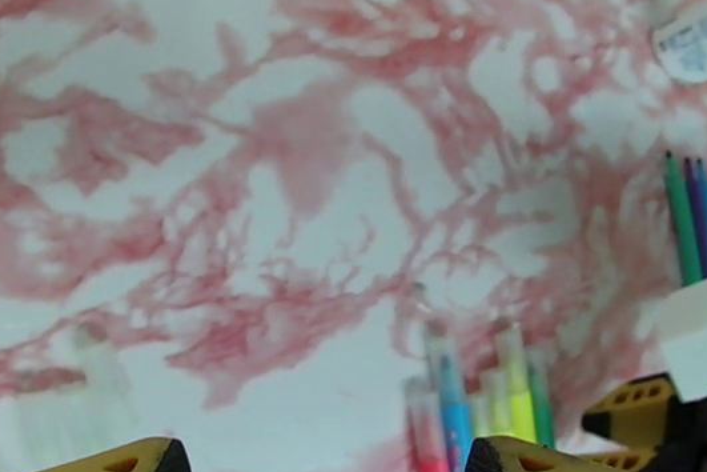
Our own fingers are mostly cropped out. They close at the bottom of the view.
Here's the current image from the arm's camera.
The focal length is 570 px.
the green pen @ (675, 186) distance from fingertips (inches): 16.9
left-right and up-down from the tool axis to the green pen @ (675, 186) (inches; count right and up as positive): [11.4, -3.9]
